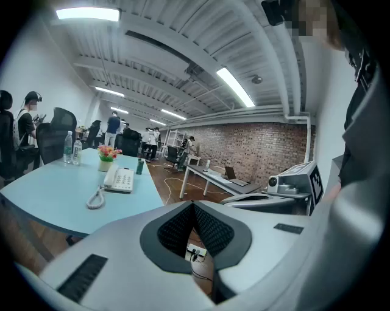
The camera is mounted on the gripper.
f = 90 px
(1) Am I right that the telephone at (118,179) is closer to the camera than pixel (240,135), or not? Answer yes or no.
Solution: Yes.
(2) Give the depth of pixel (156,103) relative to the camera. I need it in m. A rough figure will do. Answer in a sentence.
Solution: Measured from the camera, pixel (156,103) is 3.88 m away.
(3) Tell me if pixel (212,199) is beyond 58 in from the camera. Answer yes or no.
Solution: Yes.
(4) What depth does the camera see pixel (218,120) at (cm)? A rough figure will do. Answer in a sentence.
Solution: The estimated depth of pixel (218,120) from the camera is 341 cm.
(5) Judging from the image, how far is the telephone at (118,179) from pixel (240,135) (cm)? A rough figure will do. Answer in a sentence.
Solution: The actual distance between the telephone at (118,179) and pixel (240,135) is close to 317 cm.
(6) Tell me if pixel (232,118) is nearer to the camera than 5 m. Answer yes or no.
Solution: Yes.
